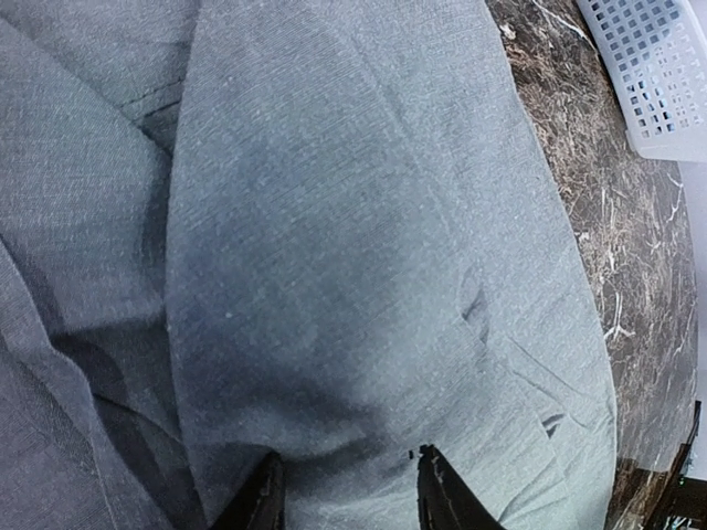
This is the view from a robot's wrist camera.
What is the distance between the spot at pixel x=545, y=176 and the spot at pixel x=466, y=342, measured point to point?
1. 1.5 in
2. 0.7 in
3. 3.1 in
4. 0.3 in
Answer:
3
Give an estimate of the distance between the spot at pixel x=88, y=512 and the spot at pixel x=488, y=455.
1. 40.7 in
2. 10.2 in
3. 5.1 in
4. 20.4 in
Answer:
3
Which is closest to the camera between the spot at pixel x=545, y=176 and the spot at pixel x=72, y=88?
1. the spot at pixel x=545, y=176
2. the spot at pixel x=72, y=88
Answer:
2
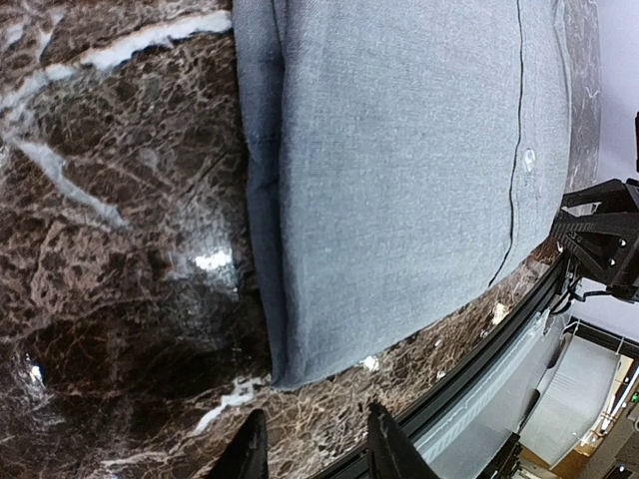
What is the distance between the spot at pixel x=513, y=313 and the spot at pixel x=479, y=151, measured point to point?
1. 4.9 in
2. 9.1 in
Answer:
2
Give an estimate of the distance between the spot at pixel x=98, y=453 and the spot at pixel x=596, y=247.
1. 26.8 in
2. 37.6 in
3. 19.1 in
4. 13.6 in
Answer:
4
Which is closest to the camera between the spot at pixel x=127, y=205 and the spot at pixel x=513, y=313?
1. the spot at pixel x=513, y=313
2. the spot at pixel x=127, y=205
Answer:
2
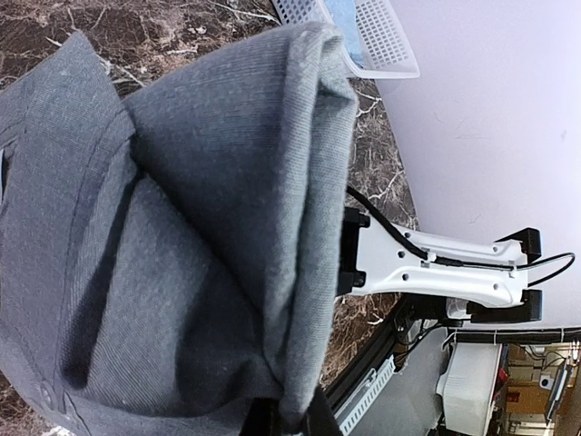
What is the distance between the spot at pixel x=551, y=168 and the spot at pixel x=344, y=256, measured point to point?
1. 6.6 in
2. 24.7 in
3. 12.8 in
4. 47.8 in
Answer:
2
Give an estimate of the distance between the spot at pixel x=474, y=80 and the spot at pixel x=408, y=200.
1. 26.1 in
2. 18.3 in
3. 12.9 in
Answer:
3
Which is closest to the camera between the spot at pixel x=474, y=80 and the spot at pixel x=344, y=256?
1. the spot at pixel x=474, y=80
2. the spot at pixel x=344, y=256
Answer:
2
